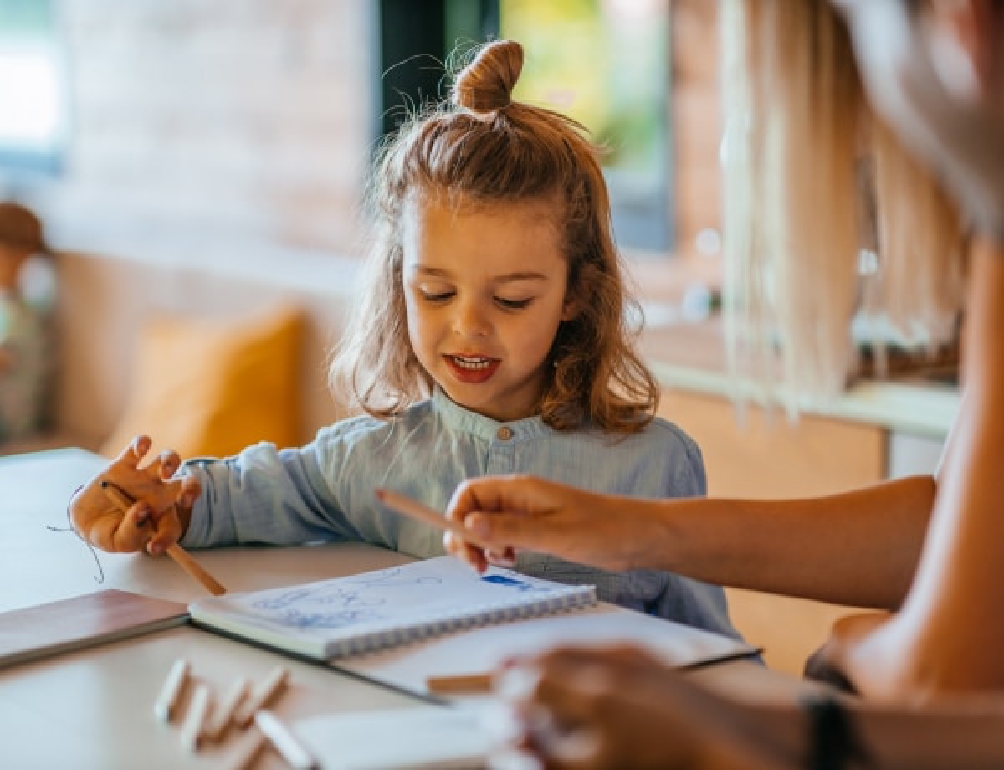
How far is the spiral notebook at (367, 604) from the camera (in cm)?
120.5
